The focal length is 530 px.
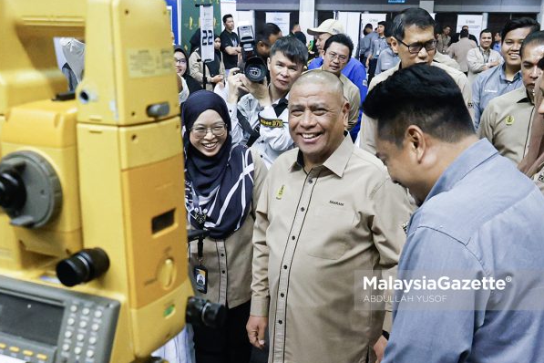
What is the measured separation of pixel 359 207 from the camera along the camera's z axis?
178cm

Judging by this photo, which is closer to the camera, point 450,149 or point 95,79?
point 95,79

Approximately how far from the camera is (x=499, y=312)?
1105 millimetres

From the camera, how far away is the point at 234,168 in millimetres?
2232

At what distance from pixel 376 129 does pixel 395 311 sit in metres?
0.45

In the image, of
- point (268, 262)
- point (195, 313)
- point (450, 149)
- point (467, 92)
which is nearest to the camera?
point (195, 313)

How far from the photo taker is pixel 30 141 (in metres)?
0.88

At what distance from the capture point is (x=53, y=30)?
961mm

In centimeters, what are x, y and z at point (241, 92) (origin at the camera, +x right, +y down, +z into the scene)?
(-19, -54, 326)

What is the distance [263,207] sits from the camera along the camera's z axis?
203 centimetres

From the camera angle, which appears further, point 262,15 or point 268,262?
point 262,15

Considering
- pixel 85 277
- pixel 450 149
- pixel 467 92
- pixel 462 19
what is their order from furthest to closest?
pixel 462 19, pixel 467 92, pixel 450 149, pixel 85 277

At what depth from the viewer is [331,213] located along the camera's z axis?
1.81 m

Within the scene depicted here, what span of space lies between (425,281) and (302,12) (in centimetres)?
1550

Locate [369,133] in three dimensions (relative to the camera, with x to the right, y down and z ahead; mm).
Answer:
(575, -282, 3162)

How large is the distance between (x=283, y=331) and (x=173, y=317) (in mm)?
977

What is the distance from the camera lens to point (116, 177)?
0.86 meters

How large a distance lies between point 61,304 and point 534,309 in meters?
0.93

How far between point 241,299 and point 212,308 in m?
1.27

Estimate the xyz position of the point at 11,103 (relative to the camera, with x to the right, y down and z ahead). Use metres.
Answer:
(-0.46, -0.14, 0.93)

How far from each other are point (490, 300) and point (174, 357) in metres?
1.19

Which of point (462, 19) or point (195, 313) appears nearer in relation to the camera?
point (195, 313)

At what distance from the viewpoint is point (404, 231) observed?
180 cm
